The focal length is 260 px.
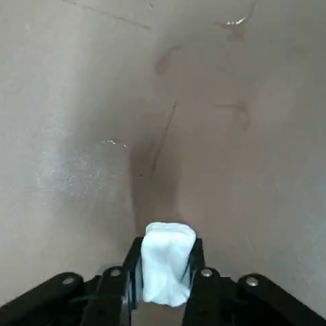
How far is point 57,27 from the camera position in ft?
0.45

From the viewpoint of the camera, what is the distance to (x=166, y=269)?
13.5 centimetres

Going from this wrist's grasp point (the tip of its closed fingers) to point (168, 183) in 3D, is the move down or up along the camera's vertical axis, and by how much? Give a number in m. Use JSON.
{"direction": "up", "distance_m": 0.041}

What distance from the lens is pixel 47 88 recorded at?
0.477 ft

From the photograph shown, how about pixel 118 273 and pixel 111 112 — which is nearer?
pixel 118 273

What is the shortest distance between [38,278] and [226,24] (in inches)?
7.40

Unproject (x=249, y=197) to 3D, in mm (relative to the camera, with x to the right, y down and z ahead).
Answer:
(49, 20, 147)

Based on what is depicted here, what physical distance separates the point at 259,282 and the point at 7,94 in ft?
0.51

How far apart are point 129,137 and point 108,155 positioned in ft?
0.05

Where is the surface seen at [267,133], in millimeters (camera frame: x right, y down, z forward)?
(56, -15, 137)

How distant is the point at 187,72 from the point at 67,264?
0.454 ft

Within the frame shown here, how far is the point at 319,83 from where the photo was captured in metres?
0.13

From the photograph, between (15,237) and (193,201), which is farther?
(15,237)

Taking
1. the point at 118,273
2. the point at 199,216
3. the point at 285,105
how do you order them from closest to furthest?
the point at 118,273, the point at 285,105, the point at 199,216

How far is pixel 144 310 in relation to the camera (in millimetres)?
172

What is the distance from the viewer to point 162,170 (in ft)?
0.49

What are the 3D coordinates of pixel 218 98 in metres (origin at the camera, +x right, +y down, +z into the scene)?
(0.029, -0.033, 0.136)

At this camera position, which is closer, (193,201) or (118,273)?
(118,273)

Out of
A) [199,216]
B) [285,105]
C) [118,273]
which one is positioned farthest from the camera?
[199,216]

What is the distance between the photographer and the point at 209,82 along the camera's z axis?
0.440 feet

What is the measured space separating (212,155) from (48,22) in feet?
0.35

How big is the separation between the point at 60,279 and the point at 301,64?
0.15 m

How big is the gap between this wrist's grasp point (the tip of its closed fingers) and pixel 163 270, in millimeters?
21

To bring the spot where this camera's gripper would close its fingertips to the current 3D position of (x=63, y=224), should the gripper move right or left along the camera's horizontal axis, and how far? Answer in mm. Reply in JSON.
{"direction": "left", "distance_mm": 65}

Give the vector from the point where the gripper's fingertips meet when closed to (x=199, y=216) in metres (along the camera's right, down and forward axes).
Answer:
(0.018, -0.022, -0.002)

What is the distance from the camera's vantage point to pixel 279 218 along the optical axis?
147 mm

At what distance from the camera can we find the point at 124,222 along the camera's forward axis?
16.0 centimetres
